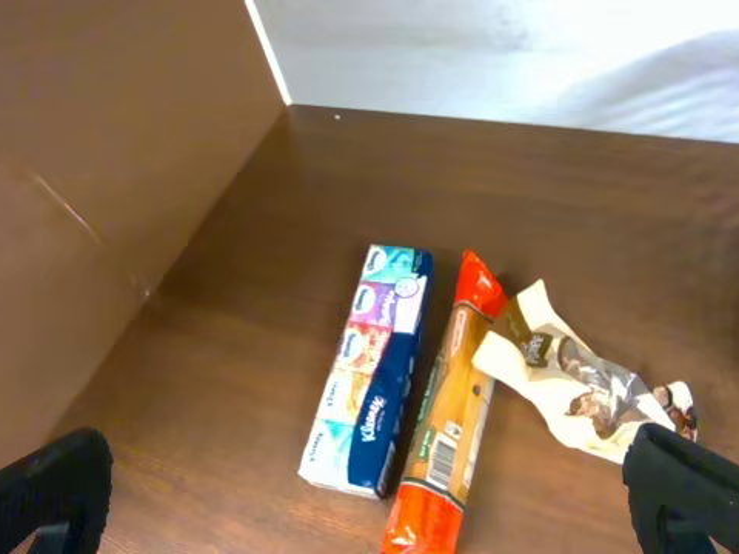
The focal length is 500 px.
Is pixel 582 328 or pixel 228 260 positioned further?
pixel 228 260

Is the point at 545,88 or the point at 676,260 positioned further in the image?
the point at 545,88

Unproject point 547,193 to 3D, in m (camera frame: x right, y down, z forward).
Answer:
(0.235, -0.111, 0.651)

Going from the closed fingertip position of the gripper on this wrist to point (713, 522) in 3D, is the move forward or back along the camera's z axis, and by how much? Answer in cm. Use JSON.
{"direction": "back", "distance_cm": 3.5}

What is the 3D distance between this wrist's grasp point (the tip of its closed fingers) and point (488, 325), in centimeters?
42.1

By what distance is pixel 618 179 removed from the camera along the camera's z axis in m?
0.640

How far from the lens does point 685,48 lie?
57.1 centimetres

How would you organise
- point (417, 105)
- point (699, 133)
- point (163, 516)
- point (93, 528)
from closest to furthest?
point (93, 528), point (163, 516), point (699, 133), point (417, 105)

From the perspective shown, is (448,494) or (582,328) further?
(582,328)

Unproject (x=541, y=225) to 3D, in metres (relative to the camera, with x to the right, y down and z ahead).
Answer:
(0.217, -0.065, 0.623)

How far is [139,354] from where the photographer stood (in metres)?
0.636

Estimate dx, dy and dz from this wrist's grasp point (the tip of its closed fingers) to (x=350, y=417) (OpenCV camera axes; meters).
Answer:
(-0.020, 0.099, 0.378)

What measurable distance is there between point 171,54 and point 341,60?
0.836 ft

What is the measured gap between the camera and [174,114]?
0.672 metres

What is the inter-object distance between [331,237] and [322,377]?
20.7cm

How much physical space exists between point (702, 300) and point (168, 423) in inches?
23.69

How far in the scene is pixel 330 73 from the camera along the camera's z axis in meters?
0.811

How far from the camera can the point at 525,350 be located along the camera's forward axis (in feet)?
1.594

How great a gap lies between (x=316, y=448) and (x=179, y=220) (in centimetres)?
41.2

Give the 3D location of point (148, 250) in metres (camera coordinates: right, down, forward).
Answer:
(-0.295, -0.036, 0.677)

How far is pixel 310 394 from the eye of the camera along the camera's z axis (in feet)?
1.817

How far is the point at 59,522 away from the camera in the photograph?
70mm

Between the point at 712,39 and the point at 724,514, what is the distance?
0.673 m

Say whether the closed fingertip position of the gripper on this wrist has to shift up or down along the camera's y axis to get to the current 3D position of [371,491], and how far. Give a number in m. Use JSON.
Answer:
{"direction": "down", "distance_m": 0.155}

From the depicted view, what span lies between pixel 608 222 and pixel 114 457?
627 millimetres

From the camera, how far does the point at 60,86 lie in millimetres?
530

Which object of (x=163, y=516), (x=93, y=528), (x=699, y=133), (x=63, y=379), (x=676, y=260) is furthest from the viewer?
(x=699, y=133)
